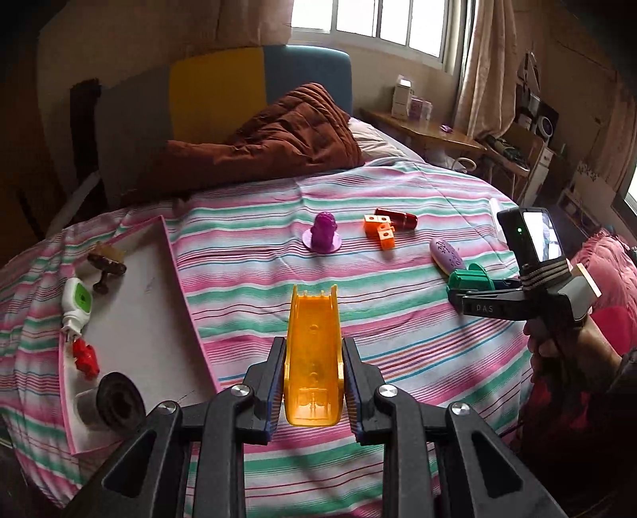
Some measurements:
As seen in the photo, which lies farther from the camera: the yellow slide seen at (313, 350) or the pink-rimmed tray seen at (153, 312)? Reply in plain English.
The pink-rimmed tray sits farther back.

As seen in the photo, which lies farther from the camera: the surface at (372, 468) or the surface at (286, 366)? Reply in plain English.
The surface at (372, 468) sits farther back.

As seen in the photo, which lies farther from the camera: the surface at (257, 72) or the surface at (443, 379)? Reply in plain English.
The surface at (257, 72) sits farther back.

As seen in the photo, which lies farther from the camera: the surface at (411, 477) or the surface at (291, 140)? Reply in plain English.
The surface at (291, 140) sits farther back.

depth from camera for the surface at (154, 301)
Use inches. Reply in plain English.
Roughly 9.8 in from the viewpoint.

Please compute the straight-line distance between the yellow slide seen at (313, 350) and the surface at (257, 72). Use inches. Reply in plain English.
roughly 40.1 in

